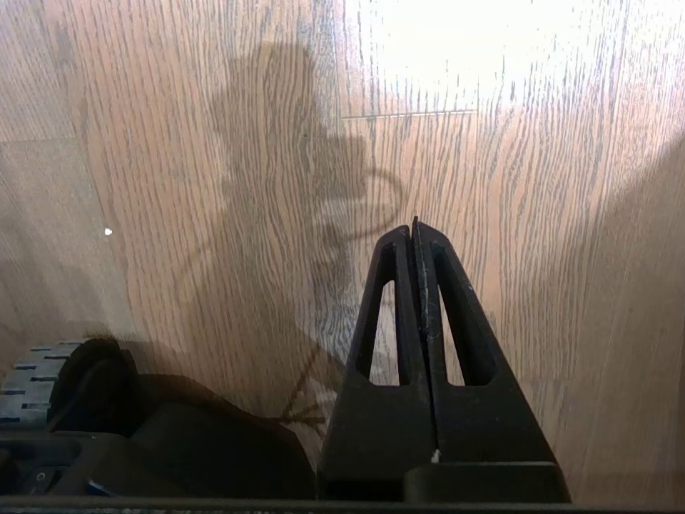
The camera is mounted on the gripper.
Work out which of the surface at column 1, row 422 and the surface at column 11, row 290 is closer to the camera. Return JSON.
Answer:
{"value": "surface at column 1, row 422"}
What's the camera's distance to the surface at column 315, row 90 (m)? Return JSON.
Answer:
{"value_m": 0.416}
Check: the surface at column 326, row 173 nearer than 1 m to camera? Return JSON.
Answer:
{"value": true}
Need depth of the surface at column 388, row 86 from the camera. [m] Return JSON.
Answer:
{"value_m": 0.411}
